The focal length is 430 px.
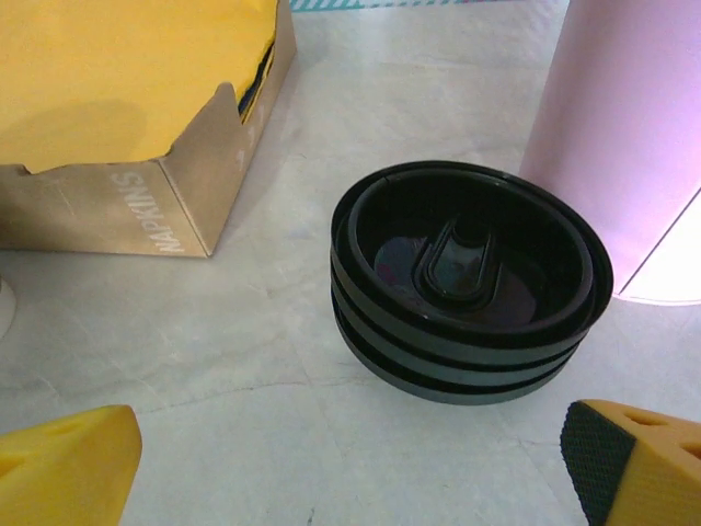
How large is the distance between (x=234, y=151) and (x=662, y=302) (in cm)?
20.2

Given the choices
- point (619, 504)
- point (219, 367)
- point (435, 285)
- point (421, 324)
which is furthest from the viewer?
point (219, 367)

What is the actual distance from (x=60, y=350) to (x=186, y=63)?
0.561ft

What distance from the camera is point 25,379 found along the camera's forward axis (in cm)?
17.5

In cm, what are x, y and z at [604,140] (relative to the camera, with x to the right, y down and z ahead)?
(8.6, -4.1, 14.2)

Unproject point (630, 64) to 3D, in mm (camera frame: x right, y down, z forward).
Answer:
(83, -58, 124)

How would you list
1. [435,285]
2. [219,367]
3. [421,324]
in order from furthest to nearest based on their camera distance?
1. [219,367]
2. [435,285]
3. [421,324]

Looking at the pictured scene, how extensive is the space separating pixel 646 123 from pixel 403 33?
0.815ft

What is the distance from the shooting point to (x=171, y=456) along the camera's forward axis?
152mm

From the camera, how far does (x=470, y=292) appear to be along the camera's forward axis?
0.146 metres

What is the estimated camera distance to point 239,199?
0.229 metres

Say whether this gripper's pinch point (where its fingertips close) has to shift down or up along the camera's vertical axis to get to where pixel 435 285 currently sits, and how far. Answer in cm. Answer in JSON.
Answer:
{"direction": "up", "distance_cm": 2.8}

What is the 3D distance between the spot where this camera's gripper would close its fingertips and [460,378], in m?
0.043

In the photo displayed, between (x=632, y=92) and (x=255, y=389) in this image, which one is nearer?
(x=632, y=92)

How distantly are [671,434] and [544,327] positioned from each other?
47 millimetres

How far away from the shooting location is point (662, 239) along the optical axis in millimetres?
147

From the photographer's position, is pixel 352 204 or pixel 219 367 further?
pixel 219 367

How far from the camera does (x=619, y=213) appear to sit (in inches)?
5.90

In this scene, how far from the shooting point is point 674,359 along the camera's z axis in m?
0.157

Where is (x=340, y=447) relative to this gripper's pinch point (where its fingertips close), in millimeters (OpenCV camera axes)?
(-3, 28, 56)

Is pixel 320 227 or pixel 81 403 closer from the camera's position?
pixel 81 403

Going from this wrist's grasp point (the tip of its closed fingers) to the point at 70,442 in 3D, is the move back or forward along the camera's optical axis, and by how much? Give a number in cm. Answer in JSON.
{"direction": "back", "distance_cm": 2.0}

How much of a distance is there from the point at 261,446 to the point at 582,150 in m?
0.154

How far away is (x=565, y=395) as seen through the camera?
0.153 metres

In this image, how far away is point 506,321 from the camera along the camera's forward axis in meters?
0.139

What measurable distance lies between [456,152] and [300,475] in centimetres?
18.0

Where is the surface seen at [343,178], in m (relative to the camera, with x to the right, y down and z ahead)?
(-0.001, -0.047, 0.233)
